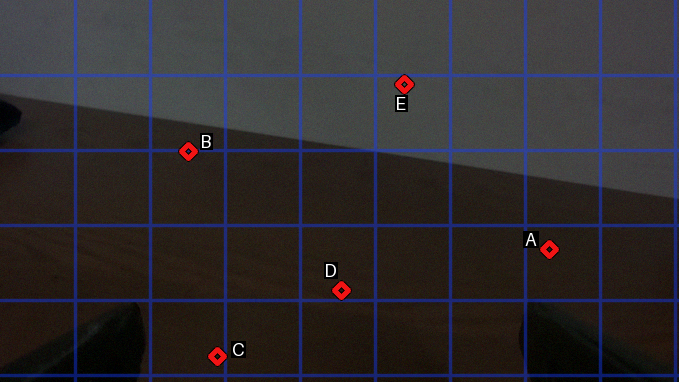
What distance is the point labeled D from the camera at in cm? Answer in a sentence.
The distance from the camera to the point labeled D comes out to 34.2 centimetres.
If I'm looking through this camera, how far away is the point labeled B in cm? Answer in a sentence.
The camera sees the point labeled B at a depth of 53.9 centimetres.
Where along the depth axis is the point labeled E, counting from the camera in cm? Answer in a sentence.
The camera sees the point labeled E at a depth of 56.1 centimetres.
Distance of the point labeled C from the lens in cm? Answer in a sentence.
The point labeled C lies at roughly 27.0 centimetres from the camera.
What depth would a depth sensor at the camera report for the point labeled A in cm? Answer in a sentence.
From where the picture was taken, the point labeled A is about 44.0 centimetres away.
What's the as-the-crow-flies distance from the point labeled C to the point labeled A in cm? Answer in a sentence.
The estimated distance from the point labeled A to the point labeled C is 37.2 centimetres.
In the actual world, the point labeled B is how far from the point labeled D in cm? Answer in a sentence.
The real-world distance between the point labeled B and the point labeled D is approximately 32.8 centimetres.
